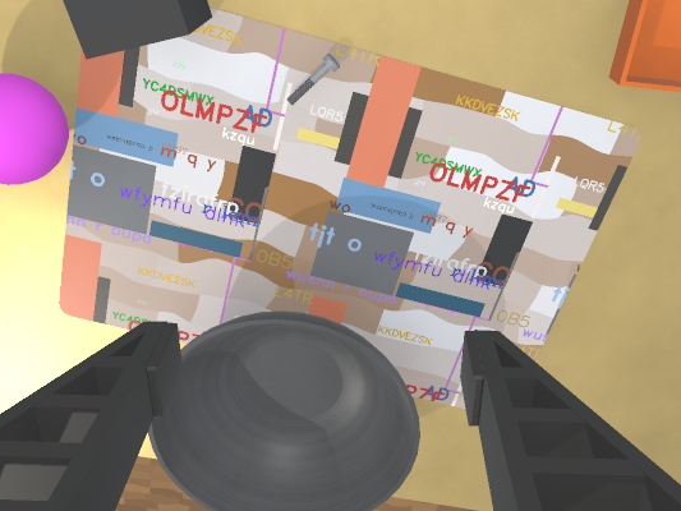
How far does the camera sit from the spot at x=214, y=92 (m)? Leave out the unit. 0.377
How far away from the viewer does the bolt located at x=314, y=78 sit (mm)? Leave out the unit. 364
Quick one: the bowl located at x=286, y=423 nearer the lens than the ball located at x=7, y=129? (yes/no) No.
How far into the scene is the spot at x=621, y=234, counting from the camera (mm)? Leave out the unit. 405
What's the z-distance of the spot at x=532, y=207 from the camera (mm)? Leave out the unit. 399
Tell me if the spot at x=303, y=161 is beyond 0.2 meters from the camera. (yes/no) Yes.
